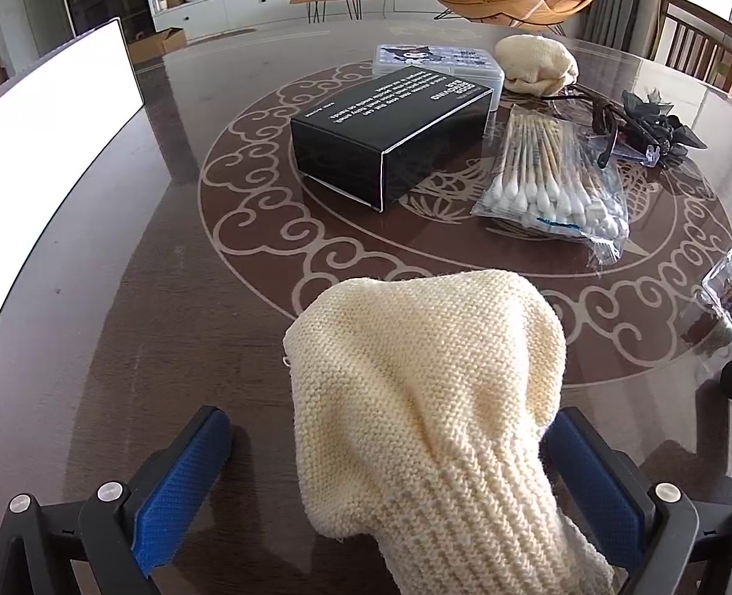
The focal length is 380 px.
Find which of the spot at pixel column 198, row 40 and the spot at pixel column 535, row 180 lies farther from the camera.
the spot at pixel column 198, row 40
Depth-wise, the spot at pixel column 352, row 518 or the spot at pixel column 438, row 5: which comes first?
the spot at pixel column 352, row 518
How far does the camera sit from the spot at pixel column 331, row 382?
8.1 cm
What's the depth of the spot at pixel column 387, row 192 in this frame?
15.9 cm
Camera-to-spot at pixel column 638, row 279 range?
14.0 cm
